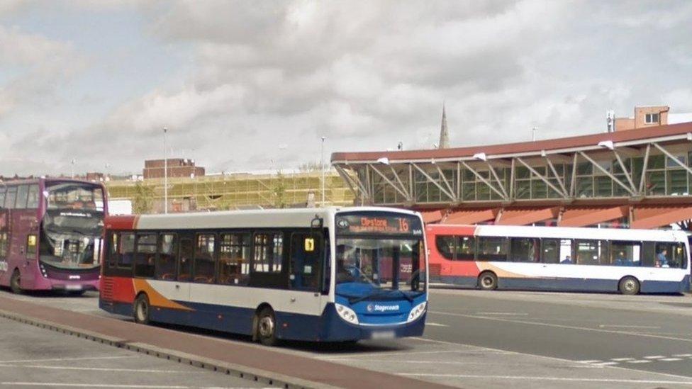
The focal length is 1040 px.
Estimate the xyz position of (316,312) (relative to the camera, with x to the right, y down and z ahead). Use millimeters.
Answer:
(-515, 2060, 18172)

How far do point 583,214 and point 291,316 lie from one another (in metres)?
41.9

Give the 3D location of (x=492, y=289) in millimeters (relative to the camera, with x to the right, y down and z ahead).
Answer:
(6377, 4138, 45219)

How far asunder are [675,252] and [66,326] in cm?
2891

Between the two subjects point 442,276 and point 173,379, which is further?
point 442,276

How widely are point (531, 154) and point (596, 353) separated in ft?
143

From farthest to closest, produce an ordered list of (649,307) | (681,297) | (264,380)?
1. (681,297)
2. (649,307)
3. (264,380)

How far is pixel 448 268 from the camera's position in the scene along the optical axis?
45.3 m

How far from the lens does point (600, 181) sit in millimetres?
58875

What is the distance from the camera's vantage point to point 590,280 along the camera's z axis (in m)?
43.5

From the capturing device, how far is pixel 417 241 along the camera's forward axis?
19266 millimetres

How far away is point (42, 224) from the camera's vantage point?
112 feet

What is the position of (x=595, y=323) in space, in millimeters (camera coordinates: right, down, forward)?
(6466, 3339, 26859)

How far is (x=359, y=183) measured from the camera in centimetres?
7731

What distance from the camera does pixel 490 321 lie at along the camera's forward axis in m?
26.7

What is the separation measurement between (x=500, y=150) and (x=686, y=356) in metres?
45.7

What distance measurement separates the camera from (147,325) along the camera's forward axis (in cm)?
2362

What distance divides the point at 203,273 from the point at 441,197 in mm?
50227

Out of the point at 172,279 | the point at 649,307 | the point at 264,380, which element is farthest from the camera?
the point at 649,307

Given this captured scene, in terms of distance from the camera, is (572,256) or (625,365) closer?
(625,365)

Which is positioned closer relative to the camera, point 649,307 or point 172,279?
point 172,279

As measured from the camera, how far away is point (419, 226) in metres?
19.5

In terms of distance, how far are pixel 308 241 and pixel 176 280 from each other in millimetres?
5205
